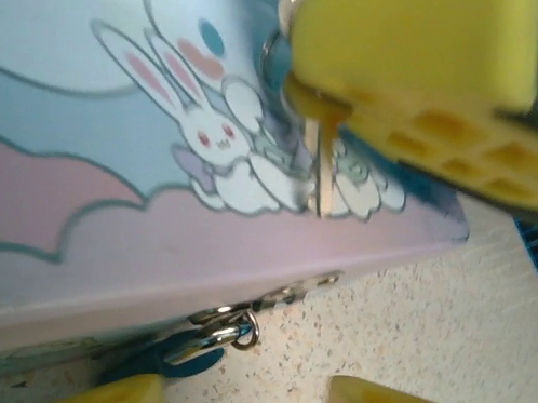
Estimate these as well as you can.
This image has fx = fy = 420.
<question>Which side edge of the image does the key at (320, 173) fail to be nearer to than the small teal padlock at (153, 360), left or right?</question>
<answer>left</answer>
<question>If the small teal padlock at (153, 360) is tapped gently on its right side as the camera sees it, so it shifts a bit, are the key at (320, 173) and the small teal padlock at (153, 360) closer together or further apart afterwards?</question>
<answer>further apart</answer>
<question>For an observer way out past the key at (320, 173) and the small teal padlock at (153, 360), facing the camera, which would be the foreground object, the small teal padlock at (153, 360) or the key at (320, 173)?</question>
<answer>the small teal padlock</answer>
